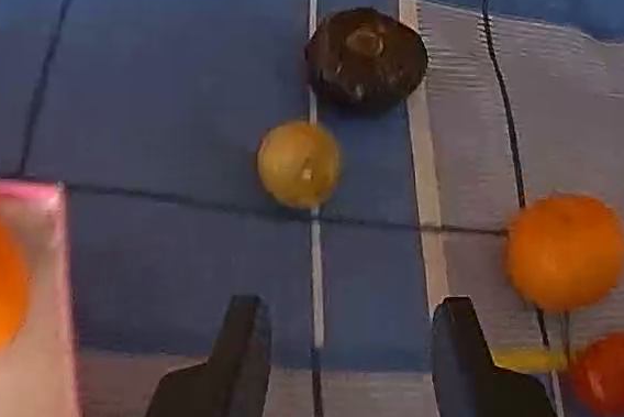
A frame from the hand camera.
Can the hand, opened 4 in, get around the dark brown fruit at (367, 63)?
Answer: Yep
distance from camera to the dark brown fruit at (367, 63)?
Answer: Approximately 9 in.
